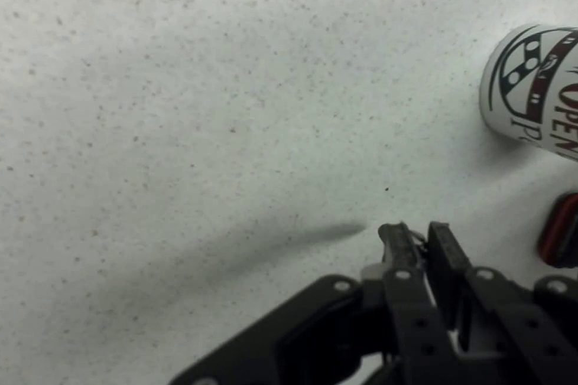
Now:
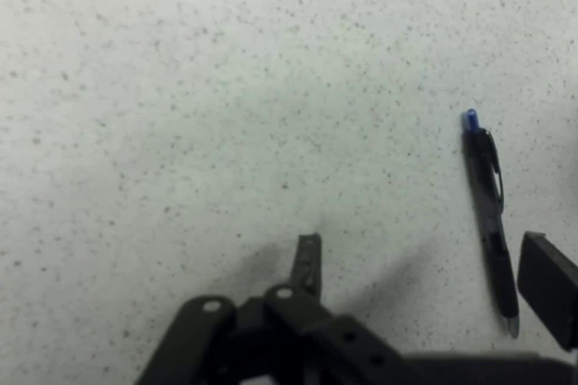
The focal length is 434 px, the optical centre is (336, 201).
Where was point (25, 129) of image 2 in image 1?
[23, 61]
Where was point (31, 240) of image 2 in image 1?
[22, 151]
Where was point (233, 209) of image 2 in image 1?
[189, 144]
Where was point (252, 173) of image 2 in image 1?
[207, 117]
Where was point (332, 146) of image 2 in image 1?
[274, 102]
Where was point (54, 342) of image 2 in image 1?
[36, 233]
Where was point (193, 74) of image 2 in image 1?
[165, 32]
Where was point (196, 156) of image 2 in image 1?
[162, 98]
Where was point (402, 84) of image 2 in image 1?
[335, 58]
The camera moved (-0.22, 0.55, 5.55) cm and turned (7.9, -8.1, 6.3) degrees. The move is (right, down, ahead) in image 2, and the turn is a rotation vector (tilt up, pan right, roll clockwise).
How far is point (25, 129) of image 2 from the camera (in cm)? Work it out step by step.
In image 1: (23, 61)
Lens distortion: small
Without the rotation = (23, 61) rotated by (-7.9, 8.1, -6.3) degrees = (106, 161)
Disparity in x = 106 - 25 = 81 px
Pixels from centre = 106 - 336 = -230 px
Depth = (focal length * move right - pixels from centre * move ahead) / disparity = (434 * (-0.22) - (-230) * 5.55) / 81 = (-95.48 - (-1276.5)) / 81 = 1181.02 / 81 = 14.6 cm
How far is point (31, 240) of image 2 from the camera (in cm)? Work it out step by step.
In image 1: (22, 151)
Lens distortion: small
Without the rotation = (22, 151) rotated by (-7.9, 8.1, -6.3) degrees = (107, 241)
Disparity in x = 107 - 31 = 76 px
Pixels from centre = 107 - 336 = -229 px
Depth = (focal length * move right - pixels from centre * move ahead) / disparity = (434 * (-0.22) - (-229) * 5.55) / 76 = (-95.48 - (-1270.95)) / 76 = 1175.47 / 76 = 15.5 cm
